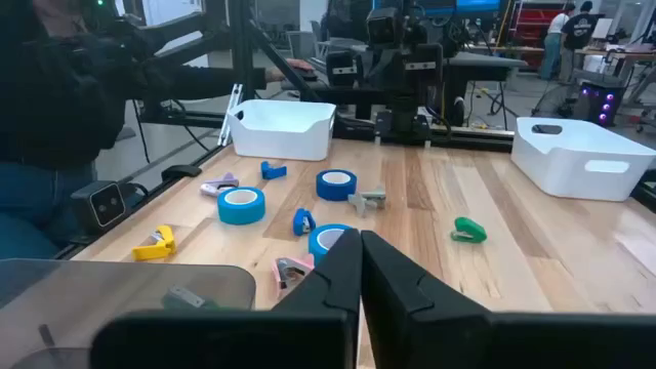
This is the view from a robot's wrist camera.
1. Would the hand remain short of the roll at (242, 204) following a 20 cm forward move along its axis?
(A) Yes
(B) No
A
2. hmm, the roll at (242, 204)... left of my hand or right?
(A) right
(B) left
B
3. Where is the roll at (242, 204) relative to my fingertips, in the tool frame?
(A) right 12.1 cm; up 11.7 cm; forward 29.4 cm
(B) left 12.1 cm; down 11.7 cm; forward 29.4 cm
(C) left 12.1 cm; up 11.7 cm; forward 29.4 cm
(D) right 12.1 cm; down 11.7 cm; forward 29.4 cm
B
